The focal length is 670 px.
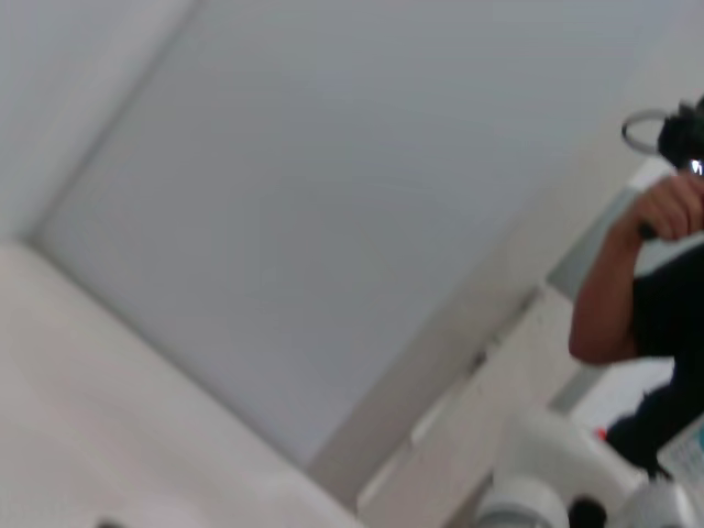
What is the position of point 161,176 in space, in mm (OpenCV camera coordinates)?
(-188, -93, 690)

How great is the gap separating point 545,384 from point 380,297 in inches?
30.39

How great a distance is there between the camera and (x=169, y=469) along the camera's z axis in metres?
0.556

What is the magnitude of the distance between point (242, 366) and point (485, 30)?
1.365 ft

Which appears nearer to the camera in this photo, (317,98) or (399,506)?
(317,98)

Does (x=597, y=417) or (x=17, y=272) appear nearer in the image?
(x=17, y=272)

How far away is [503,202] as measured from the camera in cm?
65.8

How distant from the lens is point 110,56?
60.9cm

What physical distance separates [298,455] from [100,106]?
41.1 centimetres

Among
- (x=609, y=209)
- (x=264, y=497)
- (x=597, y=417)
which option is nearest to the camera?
(x=264, y=497)

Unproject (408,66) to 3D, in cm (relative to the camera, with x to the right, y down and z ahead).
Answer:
(6.2, -19.4, 65.0)

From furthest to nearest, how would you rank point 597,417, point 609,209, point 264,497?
point 597,417 → point 609,209 → point 264,497

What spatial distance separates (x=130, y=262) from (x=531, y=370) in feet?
2.927

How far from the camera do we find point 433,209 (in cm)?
66.6

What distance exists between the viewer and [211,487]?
575 millimetres

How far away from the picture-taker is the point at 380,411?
1.315 metres

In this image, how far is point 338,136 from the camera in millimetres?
667

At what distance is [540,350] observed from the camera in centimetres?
133.2

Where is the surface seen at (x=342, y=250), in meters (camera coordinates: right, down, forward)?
(-0.002, -0.017, 0.682)

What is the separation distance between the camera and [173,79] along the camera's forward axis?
2.204ft

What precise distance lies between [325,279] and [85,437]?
0.900 feet

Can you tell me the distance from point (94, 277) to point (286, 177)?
0.234 metres

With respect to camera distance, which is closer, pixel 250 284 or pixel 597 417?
pixel 250 284
